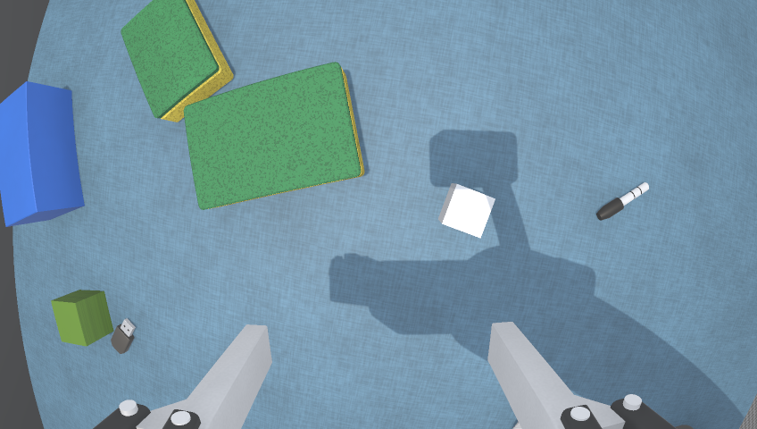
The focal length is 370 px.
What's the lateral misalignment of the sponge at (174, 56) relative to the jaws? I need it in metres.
left: 0.143

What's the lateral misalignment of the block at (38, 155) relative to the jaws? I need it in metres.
left: 0.281

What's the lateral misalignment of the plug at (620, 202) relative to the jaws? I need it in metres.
right: 0.174

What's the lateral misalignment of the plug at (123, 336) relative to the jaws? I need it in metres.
left: 0.228

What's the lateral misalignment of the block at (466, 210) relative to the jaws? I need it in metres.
right: 0.053

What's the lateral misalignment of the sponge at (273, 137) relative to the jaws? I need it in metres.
left: 0.065

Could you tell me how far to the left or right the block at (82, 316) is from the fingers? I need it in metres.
left: 0.254

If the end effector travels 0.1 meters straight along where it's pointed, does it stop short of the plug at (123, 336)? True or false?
true

